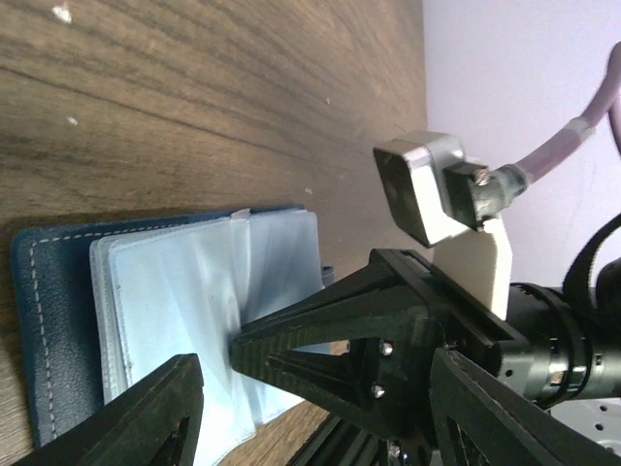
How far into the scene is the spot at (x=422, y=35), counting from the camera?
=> Roughly 645 mm.
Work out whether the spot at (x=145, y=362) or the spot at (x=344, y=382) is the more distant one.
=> The spot at (x=344, y=382).
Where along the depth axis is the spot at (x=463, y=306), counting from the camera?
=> Roughly 157 mm.
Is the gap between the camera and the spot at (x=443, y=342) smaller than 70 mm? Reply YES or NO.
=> NO.
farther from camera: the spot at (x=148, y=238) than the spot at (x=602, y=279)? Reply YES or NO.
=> NO.
